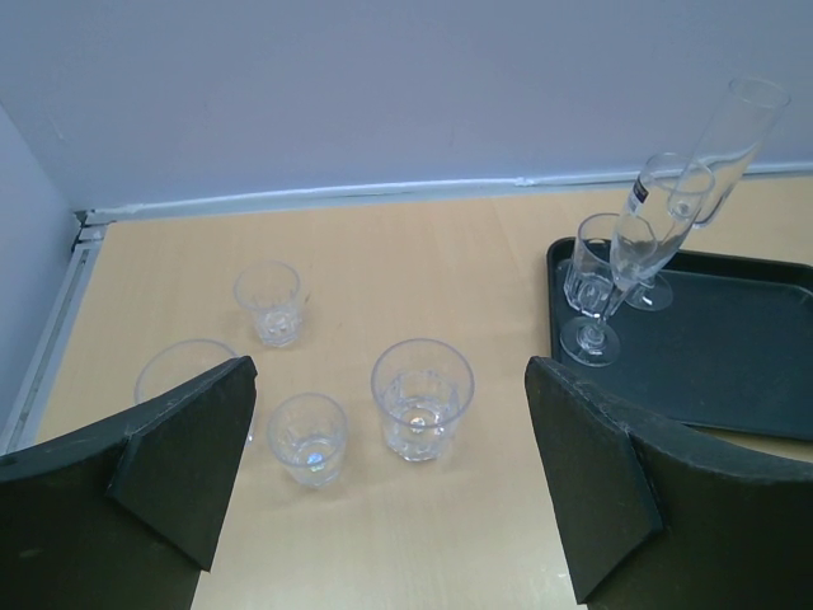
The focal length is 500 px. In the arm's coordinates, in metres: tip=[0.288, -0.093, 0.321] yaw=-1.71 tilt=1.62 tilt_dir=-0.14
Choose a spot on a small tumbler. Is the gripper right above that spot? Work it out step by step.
Small tumbler: at (422, 381)
Where the gripper would land: (391, 599)
Gap right in the image ≈ 0.025 m
Gap up in the image ≈ 0.176 m
Image right, in the arm's axes = (cos(yaw), sin(yaw)) = (cos(-1.71), sin(-1.71)) = (-0.139, -0.990)
Image up, in the arm's axes = (-sin(yaw), cos(yaw)) = (0.990, -0.139)
Move = gap right × image right + gap up × image up = 0.025 × (-0.139, -0.990) + 0.176 × (0.990, -0.139) = (0.171, -0.049) m
New position = tip + move = (0.288, -0.093) + (0.171, -0.049) = (0.459, -0.142) m
Distance to move = √(0.171² + (-0.049)²) = 0.178 m
Lined up (within 0.02 m)? 0.178 ≥ 0.02, so no
